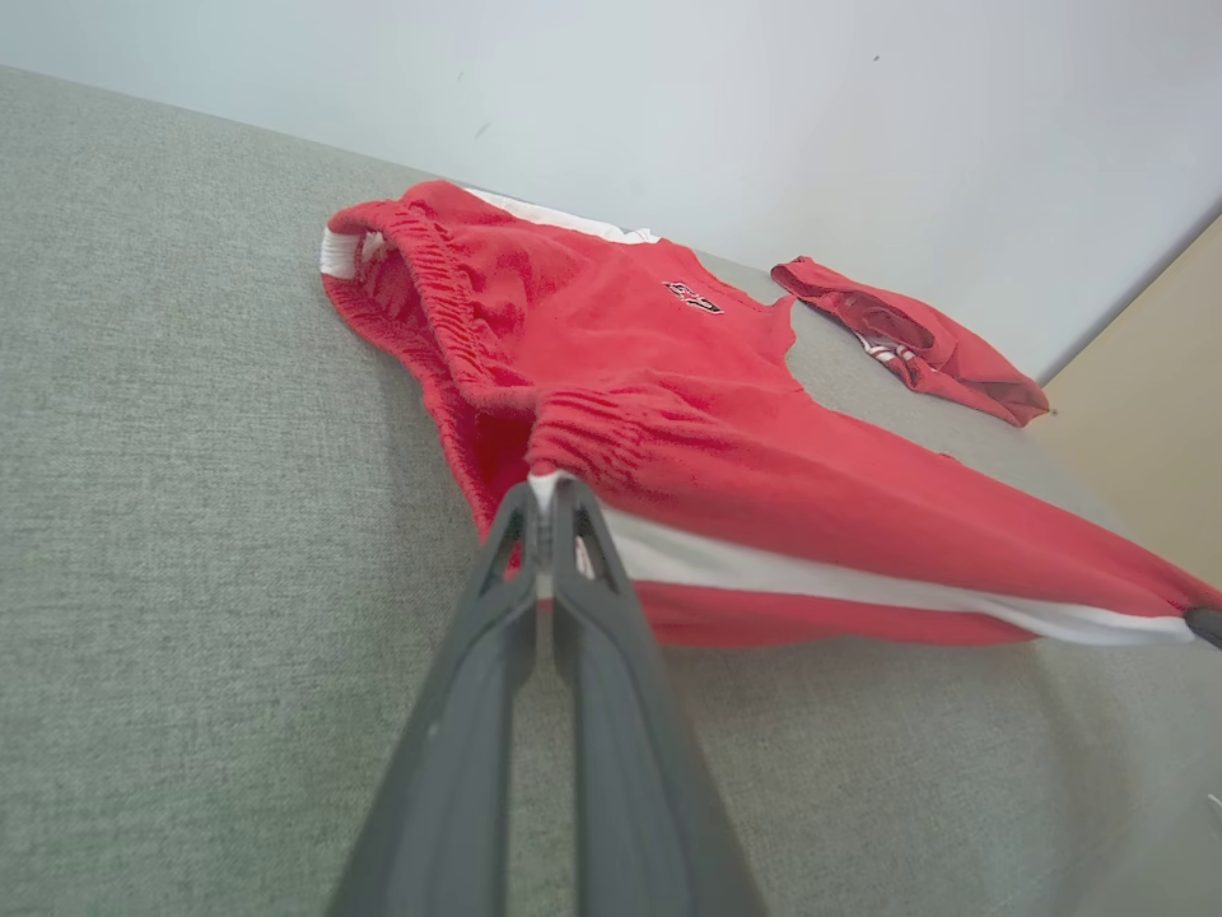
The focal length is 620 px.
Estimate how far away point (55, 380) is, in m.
0.168
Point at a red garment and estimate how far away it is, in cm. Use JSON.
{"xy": [934, 354], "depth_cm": 47.1}
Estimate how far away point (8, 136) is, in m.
0.239
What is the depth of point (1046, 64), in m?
0.712
